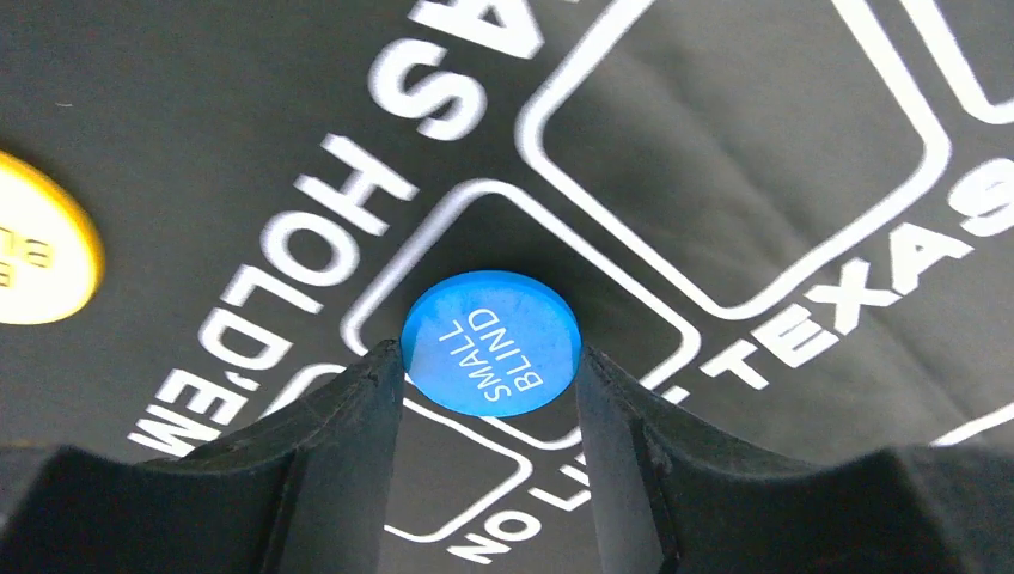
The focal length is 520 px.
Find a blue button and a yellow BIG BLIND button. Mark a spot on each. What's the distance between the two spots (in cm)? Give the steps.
Blue button: pixel (490, 337), depth ≈ 13.5 cm
Yellow BIG BLIND button: pixel (50, 245), depth ≈ 11.9 cm
Offset in the image plane ≈ 10.5 cm
Depth offset = 13.5 - 11.9 = 1.6 cm
Total distance = √(offset in the image plane² + depth offset²) = √(10.5² + 1.6²) = 10.6 cm
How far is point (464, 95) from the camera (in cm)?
10.9
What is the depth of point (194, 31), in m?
0.10
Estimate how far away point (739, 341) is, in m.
0.16
